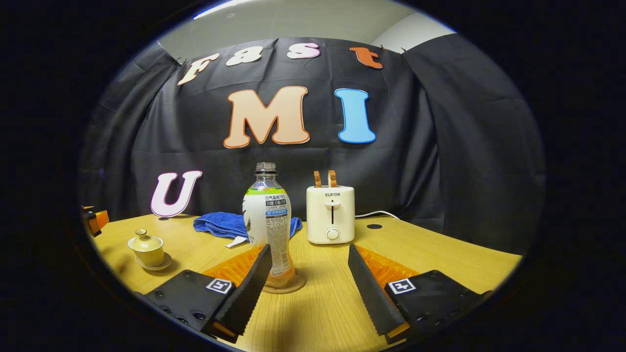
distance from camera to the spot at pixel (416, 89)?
70.1 cm
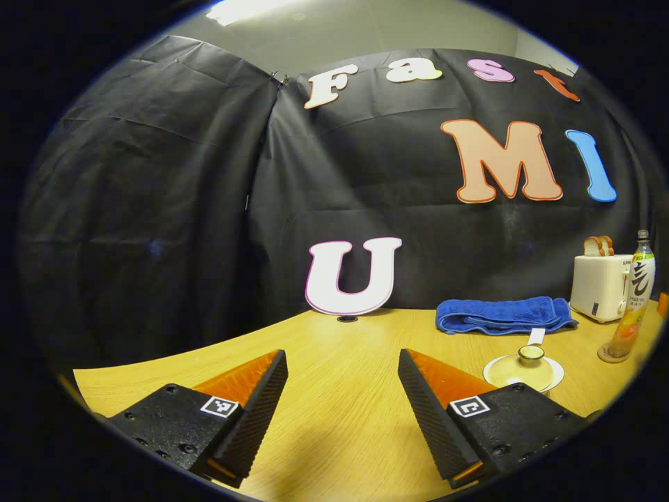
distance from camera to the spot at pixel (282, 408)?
20.5 cm
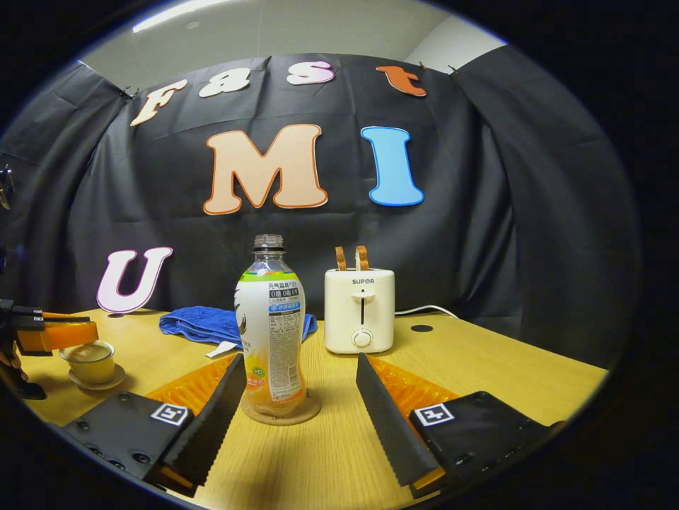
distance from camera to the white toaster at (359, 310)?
37.6 cm
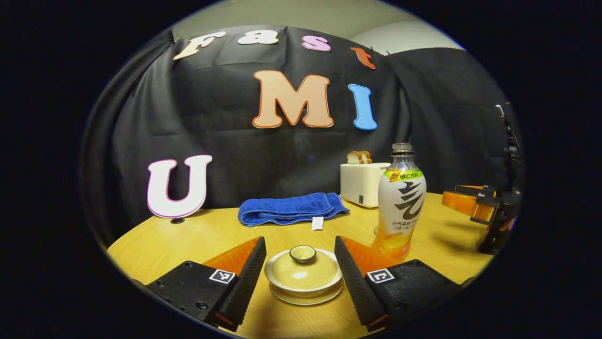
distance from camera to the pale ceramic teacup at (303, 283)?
10.7 cm
